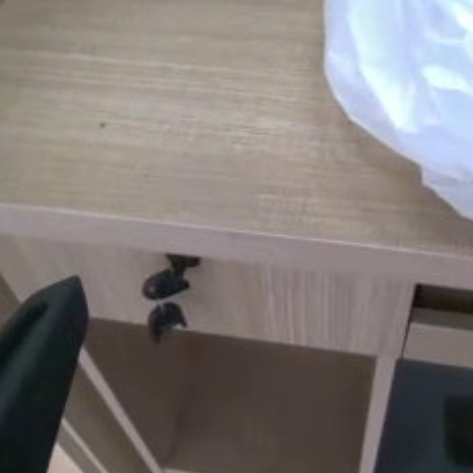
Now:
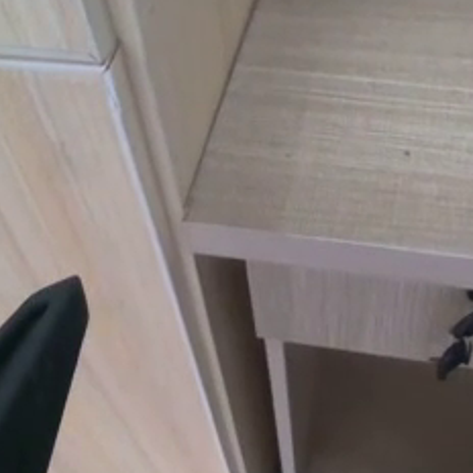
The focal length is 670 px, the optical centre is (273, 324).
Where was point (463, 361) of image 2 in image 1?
[178, 324]
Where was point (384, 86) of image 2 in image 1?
[101, 64]
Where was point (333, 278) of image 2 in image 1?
[48, 244]
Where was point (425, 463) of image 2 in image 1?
[289, 443]
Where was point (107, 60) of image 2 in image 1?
out of view
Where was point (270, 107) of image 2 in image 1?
out of view
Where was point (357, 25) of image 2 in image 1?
[96, 9]
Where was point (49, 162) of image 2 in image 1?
out of view
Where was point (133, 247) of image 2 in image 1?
out of view
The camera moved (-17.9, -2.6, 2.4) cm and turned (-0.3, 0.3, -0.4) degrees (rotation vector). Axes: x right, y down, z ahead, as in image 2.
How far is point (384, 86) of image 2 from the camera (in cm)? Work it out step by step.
In image 1: (101, 64)
Lens distortion: small
Without the rotation = (101, 64) rotated by (0.3, -0.3, 0.4) degrees = (99, 58)
Shift in x = 99 − 384 = -285 px
Pixels from centre = 99 − 273 = -174 px
Depth = (focal length × move right − pixels from centre × move ahead) ÷ shift = (670 × (-17.9) − (-174) × 2.4) ÷ (-285) = (-11993 − (-417.6)) ÷ (-285) = -11575.4 ÷ (-285) = 40.6 cm
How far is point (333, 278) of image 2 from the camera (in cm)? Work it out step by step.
In image 1: (48, 244)
Lens distortion: small
Without the rotation = (48, 244) rotated by (0.3, -0.3, 0.4) degrees = (45, 239)
Shift in x = 45 − 333 = -288 px
Pixels from centre = 45 − 273 = -228 px
Depth = (focal length × move right − pixels from centre × move ahead) ÷ shift = (670 × (-17.9) − (-228) × 2.4) ÷ (-288) = (-11993 − (-547.2)) ÷ (-288) = -11445.8 ÷ (-288) = 39.7 cm
